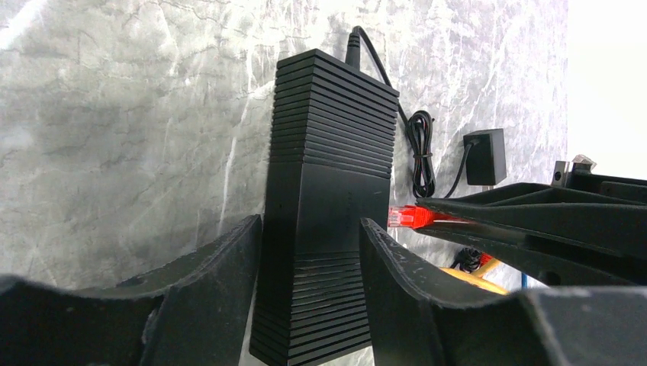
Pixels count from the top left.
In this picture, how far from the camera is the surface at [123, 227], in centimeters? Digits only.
11.7

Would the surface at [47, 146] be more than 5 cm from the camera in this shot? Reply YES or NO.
YES

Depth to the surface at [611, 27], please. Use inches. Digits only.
24.3

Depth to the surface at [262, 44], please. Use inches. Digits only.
6.1

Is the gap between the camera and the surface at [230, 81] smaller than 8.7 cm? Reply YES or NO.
NO

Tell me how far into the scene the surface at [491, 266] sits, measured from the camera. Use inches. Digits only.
12.1

